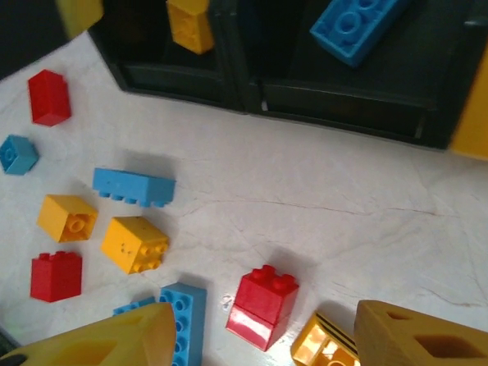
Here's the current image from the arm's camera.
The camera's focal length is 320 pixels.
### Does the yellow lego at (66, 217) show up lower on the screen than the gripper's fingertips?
No

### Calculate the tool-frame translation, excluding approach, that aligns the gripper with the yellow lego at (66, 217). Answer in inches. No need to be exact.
Left 7 inches, down 3 inches

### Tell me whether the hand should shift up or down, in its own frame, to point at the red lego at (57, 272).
Down

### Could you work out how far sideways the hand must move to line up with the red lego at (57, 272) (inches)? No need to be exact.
Left 8 inches

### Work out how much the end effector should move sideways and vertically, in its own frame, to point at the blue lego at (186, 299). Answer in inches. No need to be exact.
Left 2 inches, down 4 inches

